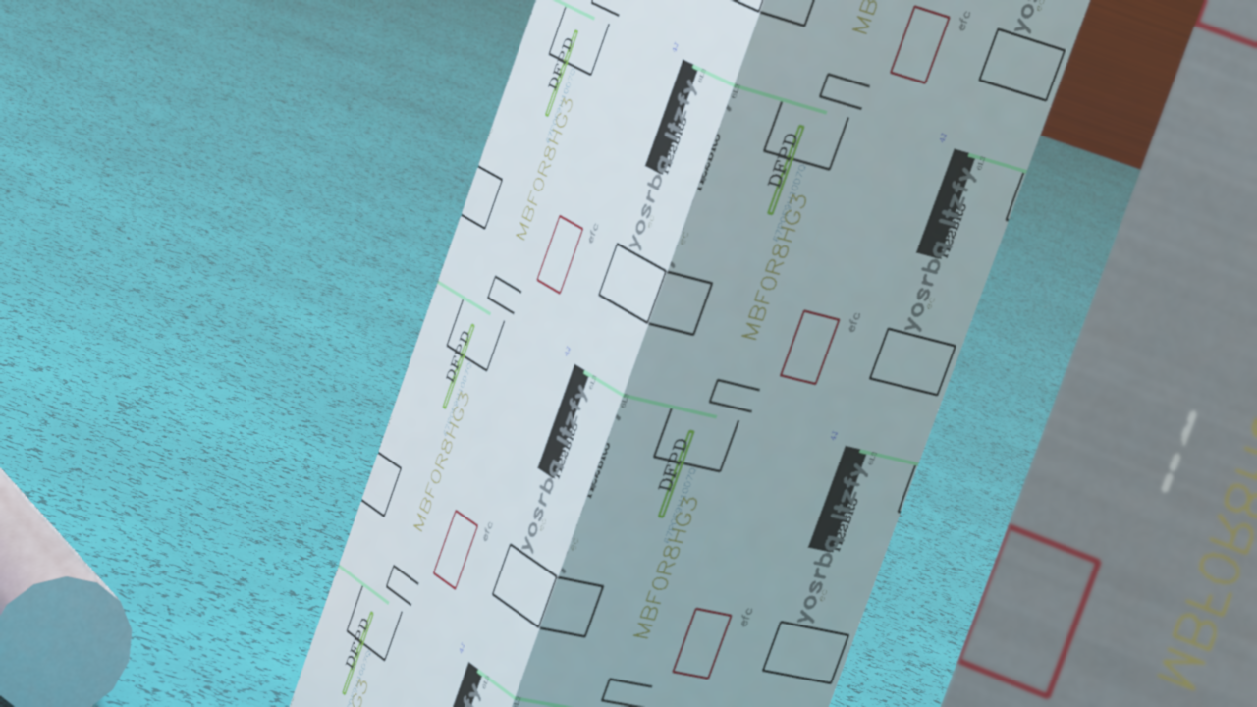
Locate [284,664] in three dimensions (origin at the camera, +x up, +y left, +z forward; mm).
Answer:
(-63, 70, 849)

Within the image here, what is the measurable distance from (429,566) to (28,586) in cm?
7.3

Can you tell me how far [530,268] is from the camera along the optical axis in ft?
2.480

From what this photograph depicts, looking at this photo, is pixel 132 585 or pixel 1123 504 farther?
pixel 132 585

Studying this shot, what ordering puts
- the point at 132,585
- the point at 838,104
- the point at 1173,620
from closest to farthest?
the point at 1173,620 → the point at 838,104 → the point at 132,585

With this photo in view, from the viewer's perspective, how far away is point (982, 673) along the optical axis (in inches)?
18.39

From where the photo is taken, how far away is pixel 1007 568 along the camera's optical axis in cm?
46.6

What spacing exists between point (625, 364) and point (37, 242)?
529 mm

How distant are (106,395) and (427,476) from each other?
0.964 ft

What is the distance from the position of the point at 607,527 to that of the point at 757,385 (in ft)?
0.122

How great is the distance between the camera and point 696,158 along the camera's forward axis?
72.2cm

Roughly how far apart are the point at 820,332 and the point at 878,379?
17 millimetres

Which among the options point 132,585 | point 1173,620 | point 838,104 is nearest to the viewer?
point 1173,620

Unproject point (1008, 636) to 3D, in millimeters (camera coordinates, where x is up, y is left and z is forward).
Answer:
(-31, -42, 466)

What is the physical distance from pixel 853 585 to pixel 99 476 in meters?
0.249

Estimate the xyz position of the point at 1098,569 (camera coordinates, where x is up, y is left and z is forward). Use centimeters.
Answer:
(-2.4, -5.2, 46.3)

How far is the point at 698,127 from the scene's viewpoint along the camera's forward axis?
2.374ft

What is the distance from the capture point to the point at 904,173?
74.4cm

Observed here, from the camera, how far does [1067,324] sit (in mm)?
1977

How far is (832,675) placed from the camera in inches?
30.37

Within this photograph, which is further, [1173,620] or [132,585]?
[132,585]

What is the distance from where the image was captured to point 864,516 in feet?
2.505
